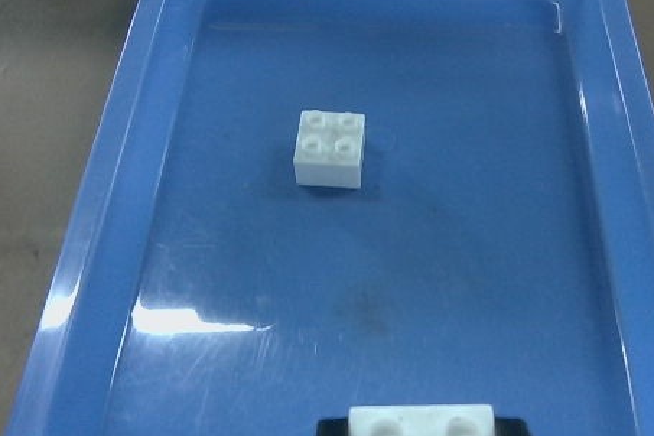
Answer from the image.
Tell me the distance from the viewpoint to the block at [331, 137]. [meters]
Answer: 0.329 m
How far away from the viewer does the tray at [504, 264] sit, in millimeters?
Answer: 313 mm
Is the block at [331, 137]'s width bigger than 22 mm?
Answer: yes
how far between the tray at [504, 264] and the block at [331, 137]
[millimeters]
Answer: 103 mm
